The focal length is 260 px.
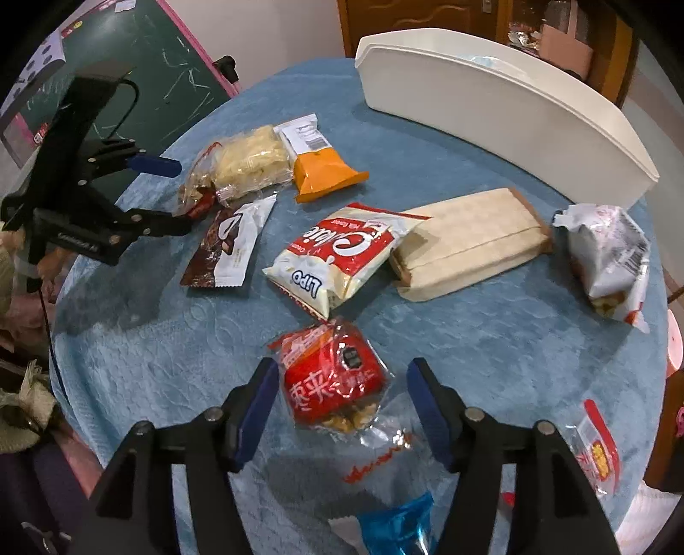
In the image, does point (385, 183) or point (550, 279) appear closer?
point (550, 279)

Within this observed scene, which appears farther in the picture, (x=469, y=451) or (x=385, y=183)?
(x=385, y=183)

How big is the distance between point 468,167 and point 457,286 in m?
0.119

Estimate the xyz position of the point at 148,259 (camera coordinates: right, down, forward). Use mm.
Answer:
(-172, -31, 183)

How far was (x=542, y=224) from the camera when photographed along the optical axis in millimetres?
138

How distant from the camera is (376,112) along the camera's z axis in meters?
0.232

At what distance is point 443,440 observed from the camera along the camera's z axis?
0.061m

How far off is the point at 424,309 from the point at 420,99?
7.90 inches

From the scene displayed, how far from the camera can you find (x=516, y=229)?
137 millimetres

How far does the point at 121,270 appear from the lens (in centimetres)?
18.5

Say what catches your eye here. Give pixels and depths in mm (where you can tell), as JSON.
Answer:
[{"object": "blue wrapper", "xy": [398, 525]}, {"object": "crumpled white bag", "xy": [607, 256]}, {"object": "blue cloth", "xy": [492, 342], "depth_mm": 125}, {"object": "chalkboard", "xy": [141, 64]}, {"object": "brown bar wrapper", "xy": [231, 243], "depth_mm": 155}, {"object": "red snack packet", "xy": [334, 380], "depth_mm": 100}]

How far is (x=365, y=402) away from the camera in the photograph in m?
0.104

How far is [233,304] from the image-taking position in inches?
6.04

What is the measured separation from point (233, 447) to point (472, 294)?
13.8 centimetres

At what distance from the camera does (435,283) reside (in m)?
0.132

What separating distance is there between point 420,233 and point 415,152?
0.102m

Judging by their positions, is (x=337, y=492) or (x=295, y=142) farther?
(x=295, y=142)

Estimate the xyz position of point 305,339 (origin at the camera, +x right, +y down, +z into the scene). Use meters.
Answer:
(-0.016, 0.020, 0.113)
